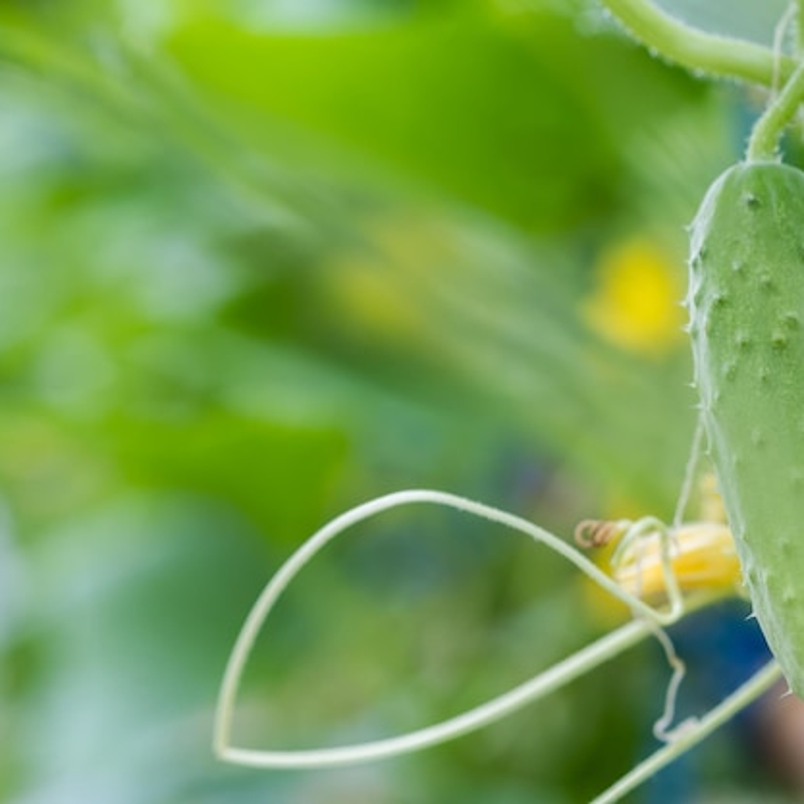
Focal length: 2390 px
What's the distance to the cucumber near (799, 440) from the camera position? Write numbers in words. Fourteen inches
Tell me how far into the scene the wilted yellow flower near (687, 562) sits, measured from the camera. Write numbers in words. Seventeen inches
